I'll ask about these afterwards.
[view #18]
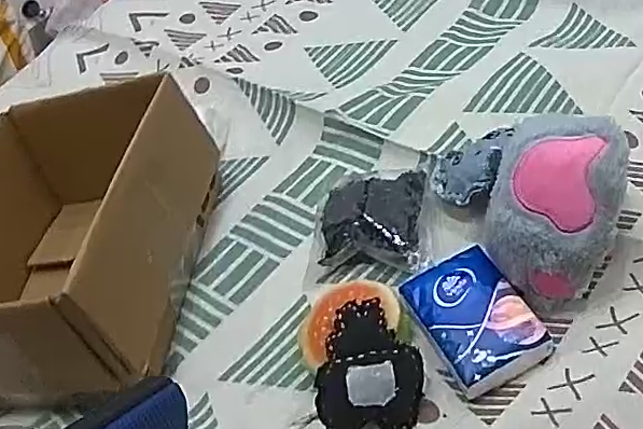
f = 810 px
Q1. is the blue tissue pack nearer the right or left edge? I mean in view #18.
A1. right

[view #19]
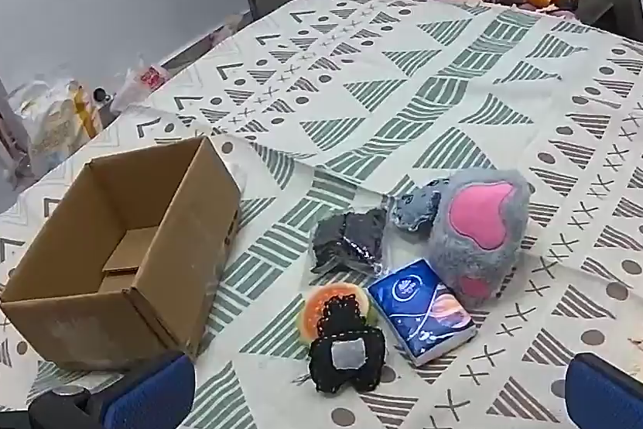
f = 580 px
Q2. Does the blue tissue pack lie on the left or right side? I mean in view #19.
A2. right

